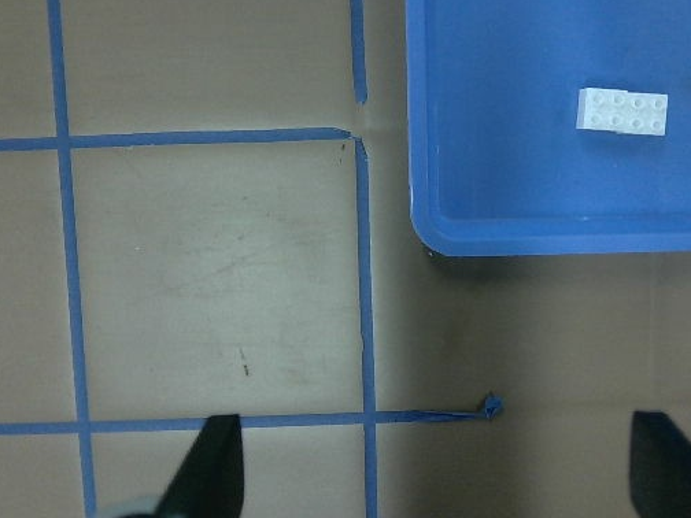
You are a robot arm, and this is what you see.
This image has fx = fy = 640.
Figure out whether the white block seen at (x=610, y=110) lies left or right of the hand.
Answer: Right
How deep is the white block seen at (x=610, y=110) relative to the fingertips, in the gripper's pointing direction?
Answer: 13.6 in
